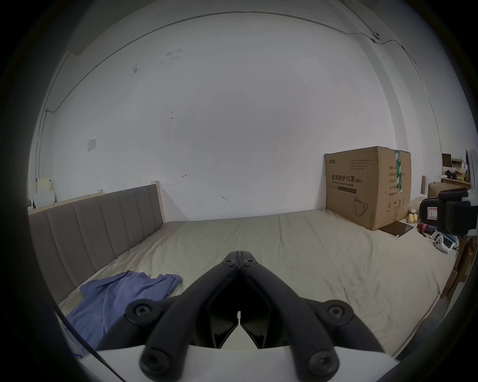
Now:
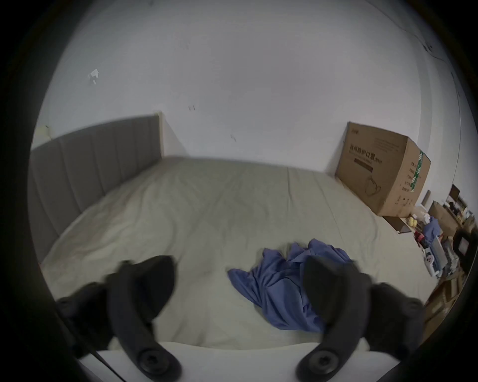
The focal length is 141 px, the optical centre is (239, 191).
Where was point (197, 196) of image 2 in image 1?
[198, 256]
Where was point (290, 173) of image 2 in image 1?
[281, 219]
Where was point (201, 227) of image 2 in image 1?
hidden
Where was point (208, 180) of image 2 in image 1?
[207, 241]
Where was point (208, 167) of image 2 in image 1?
[206, 229]
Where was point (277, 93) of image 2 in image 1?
[255, 150]
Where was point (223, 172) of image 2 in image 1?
[220, 231]
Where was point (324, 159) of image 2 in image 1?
[312, 196]
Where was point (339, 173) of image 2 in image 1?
[328, 205]
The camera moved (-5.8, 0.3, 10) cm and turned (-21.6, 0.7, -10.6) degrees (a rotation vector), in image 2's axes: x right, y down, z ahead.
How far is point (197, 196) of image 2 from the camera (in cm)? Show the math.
Same point in image 1: (198, 256)
Lens distortion: too large to triangulate
Depth ≈ 56.5 cm
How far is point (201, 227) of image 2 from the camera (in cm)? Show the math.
Same point in image 1: hidden, so can't triangulate
Depth ≈ 41.5 cm
